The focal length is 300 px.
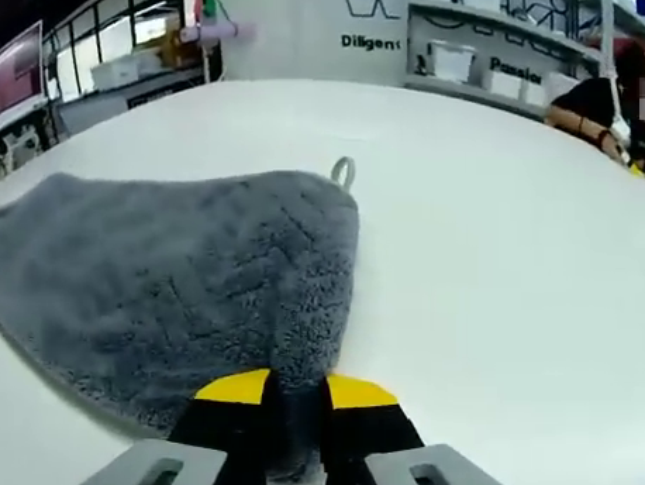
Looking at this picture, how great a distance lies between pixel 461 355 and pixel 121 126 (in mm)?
757

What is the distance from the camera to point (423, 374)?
130 millimetres

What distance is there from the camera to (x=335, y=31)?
6.937 ft

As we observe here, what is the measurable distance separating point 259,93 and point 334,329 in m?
0.743

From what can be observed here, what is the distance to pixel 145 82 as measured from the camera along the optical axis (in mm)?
1775

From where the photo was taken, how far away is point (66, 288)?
136 millimetres

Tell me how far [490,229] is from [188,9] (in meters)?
4.198

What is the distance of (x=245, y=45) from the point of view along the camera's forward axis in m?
2.198

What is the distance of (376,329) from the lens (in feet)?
0.501

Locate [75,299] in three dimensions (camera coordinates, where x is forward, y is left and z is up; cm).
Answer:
(13.3, 14.9, -3.6)

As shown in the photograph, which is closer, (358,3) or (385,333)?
(385,333)

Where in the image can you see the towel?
(175,279)

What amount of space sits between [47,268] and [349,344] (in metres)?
0.206

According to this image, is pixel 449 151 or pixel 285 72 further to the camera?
pixel 285 72

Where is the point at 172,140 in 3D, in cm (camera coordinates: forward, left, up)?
(40.9, 23.4, 16.3)

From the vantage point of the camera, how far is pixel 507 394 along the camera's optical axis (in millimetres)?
116

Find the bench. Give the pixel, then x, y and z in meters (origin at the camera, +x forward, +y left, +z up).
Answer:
(527, 293), at (0.169, -0.143, -0.036)

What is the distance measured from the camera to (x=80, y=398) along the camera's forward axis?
10.0 cm

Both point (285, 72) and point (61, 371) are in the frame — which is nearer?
point (61, 371)
